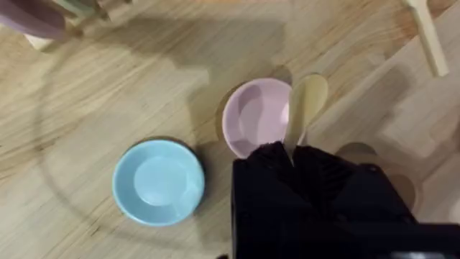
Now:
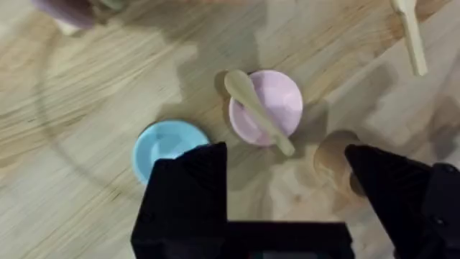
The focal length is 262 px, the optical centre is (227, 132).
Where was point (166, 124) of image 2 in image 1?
[151, 144]
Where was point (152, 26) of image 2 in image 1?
[132, 36]
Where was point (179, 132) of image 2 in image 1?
[166, 153]
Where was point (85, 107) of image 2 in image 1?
[60, 128]
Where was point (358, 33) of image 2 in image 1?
[364, 33]
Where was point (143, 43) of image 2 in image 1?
[123, 55]
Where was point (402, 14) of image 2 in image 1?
[413, 9]
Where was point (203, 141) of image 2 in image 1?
[195, 162]
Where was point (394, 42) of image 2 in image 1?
[406, 40]
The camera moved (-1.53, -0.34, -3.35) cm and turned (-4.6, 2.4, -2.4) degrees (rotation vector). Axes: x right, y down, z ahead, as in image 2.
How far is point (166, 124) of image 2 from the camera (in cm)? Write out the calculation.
Match in image 1: (151, 144)
Lens distortion: small
Corrected for the turn = (151, 144) rotated by (4.6, -2.4, 2.4) degrees = (139, 120)
Disparity in x = 139 − 166 = -27 px
Pixels from centre = 139 − 227 = -88 px
Depth = (focal length × move right − pixels from centre × move ahead) ÷ disparity = (262 × (-1.53) − (-88) × (-3.35)) ÷ (-27) = (-400.86 − 294.8) ÷ (-27) = -695.66 ÷ (-27) = 25.8 cm
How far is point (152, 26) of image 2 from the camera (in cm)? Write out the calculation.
Match in image 1: (132, 36)
Lens distortion: small
Corrected for the turn = (132, 36) rotated by (4.6, -2.4, 2.4) degrees = (121, 5)
Disparity in x = 121 − 152 = -31 px
Pixels from centre = 121 − 227 = -106 px
Depth = (focal length × move right − pixels from centre × move ahead) ÷ disparity = (262 × (-1.53) − (-106) × (-3.35)) ÷ (-31) = (-400.86 − 355.1) ÷ (-31) = -755.96 ÷ (-31) = 24.4 cm
